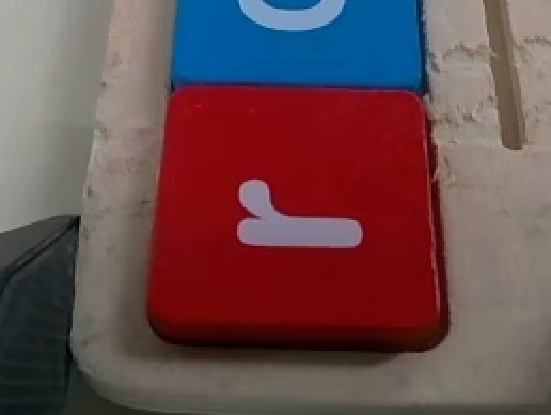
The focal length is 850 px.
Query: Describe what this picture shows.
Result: A red square tile with a pale sideways mark like the number 1 sits in a pale wooden tray, next to a partly visible blue tile.
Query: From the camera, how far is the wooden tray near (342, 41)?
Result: 10.2 centimetres
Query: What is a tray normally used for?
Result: Holding or carrying things.
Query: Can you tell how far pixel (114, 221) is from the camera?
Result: 9.8 centimetres
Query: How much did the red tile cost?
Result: The photo doesn't show its price, so I can't tell.
